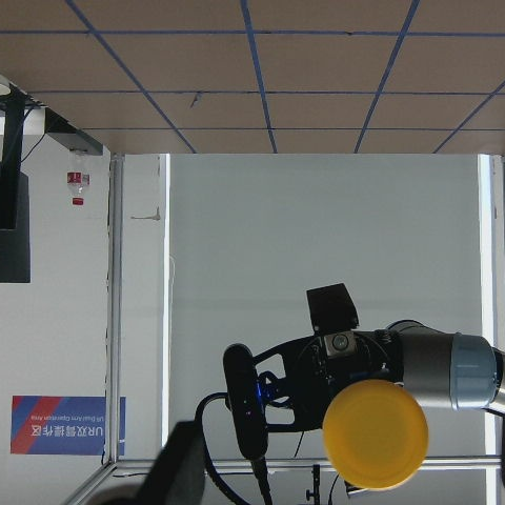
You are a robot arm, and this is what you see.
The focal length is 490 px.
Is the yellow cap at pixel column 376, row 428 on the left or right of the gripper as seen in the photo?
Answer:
right
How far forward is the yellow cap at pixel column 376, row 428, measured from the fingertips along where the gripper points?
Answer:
3.6 cm
